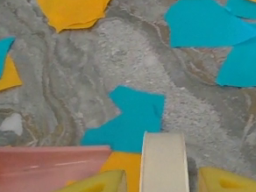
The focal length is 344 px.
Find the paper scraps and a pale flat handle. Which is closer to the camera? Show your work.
Paper scraps: pixel (205, 20), depth ~ 31.7 cm
Pale flat handle: pixel (165, 165), depth ~ 10.0 cm
Compare the depths: 10.0 < 31.7
Closer: pale flat handle
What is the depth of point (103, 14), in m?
0.335
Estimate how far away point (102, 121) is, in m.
0.277
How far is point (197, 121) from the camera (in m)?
0.268
